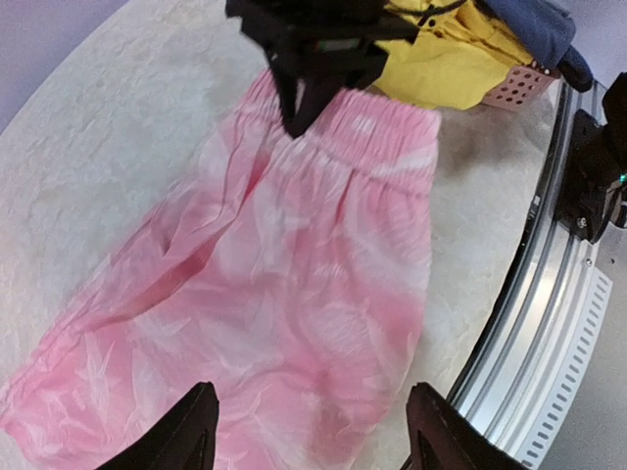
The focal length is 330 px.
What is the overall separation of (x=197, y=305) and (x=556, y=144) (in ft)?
1.480

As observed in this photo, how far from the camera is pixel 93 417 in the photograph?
0.237 m

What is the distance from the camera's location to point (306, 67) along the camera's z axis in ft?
0.497

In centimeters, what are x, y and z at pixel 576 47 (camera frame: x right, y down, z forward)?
(26.1, -17.9, 22.1)

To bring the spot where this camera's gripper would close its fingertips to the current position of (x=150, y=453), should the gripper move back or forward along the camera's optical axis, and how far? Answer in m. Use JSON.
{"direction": "back", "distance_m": 0.038}

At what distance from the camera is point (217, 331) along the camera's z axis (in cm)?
26.1

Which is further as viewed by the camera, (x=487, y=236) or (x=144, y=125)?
(x=144, y=125)

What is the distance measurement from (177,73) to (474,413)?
50.5cm

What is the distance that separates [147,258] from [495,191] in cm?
35.7

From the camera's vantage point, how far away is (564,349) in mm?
262

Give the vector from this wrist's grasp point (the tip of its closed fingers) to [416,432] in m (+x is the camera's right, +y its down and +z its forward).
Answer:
(0.031, 0.007, -0.009)

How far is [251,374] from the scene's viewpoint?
24.8cm

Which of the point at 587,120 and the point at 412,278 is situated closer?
the point at 412,278

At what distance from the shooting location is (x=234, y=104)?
13.91 inches

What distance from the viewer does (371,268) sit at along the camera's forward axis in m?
0.190

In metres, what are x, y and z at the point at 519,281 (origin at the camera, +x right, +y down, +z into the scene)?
(0.209, 0.051, 0.287)

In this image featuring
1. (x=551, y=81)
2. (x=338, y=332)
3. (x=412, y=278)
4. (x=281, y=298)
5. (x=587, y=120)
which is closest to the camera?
(x=412, y=278)

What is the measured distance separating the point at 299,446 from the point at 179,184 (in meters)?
0.271

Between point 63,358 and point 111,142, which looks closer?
point 63,358

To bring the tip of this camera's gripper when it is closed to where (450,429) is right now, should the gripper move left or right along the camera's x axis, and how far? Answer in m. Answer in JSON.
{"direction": "right", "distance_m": 0.032}

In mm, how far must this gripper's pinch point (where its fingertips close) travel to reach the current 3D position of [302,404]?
168

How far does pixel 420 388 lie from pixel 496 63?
0.299m

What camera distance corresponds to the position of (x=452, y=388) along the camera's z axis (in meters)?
0.261

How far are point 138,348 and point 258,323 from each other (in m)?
0.117

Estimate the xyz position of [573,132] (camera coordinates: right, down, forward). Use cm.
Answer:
(35.1, -13.0, 33.8)

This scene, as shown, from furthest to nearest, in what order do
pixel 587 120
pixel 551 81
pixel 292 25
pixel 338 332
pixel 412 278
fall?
pixel 587 120 → pixel 551 81 → pixel 338 332 → pixel 412 278 → pixel 292 25

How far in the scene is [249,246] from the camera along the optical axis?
0.272 meters
